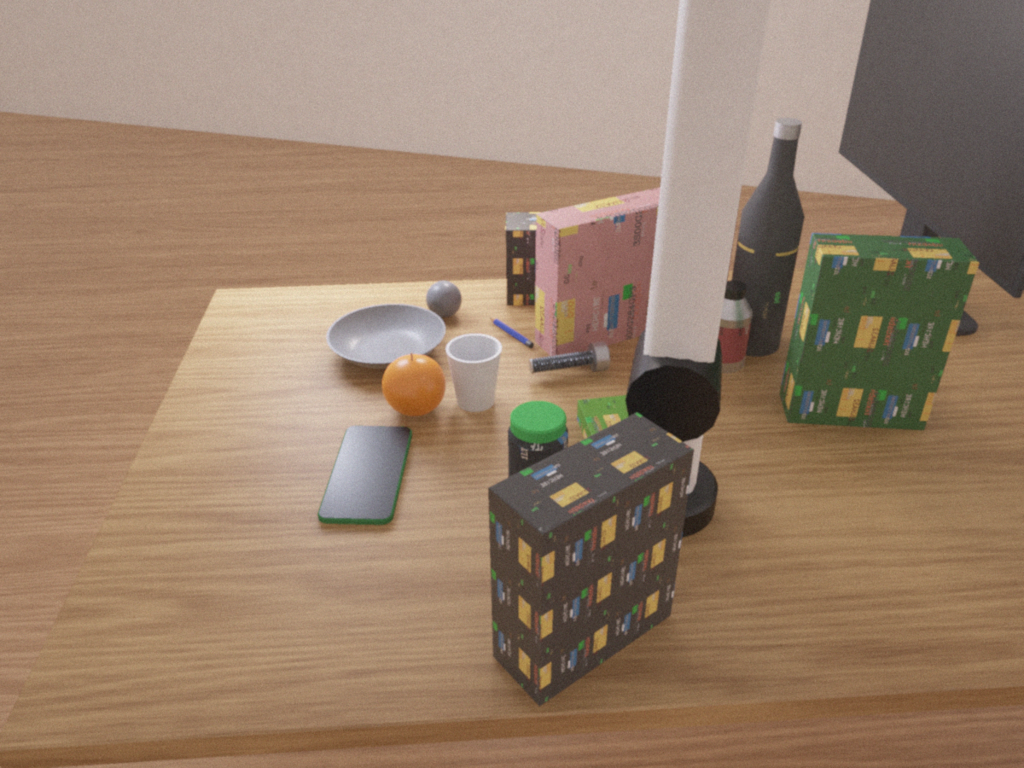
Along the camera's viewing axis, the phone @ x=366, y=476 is 91 centimeters out.
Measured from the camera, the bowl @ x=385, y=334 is 118 centimeters away.
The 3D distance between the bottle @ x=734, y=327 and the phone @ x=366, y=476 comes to 49 centimeters.
